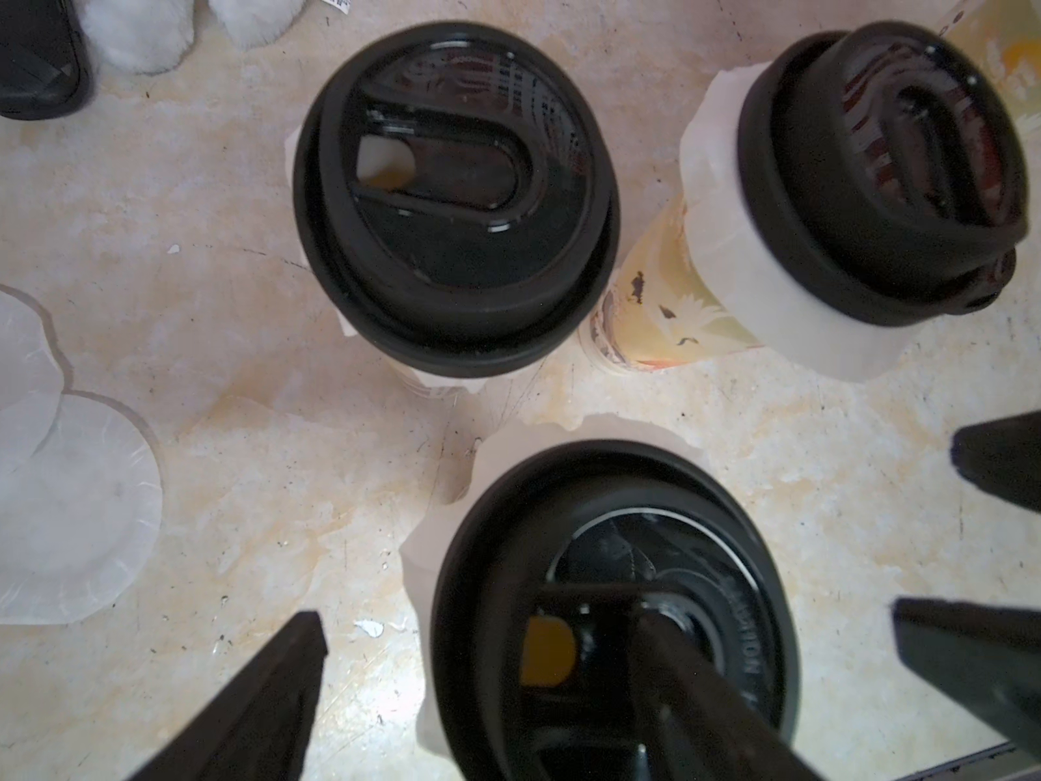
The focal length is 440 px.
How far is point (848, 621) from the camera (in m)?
0.30
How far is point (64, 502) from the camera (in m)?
0.24
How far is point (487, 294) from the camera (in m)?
0.10
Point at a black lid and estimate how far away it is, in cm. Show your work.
Pixel: (463, 264)
Edges: (308, 256), (604, 147)
Span in the image = √((604 - 308)² + (256 - 147)²) = 315 px
Actual span ≈ 7.8 cm
Depth = focal length · actual span / span in the image = 440 · 7.8 / 315 = 10.9 cm
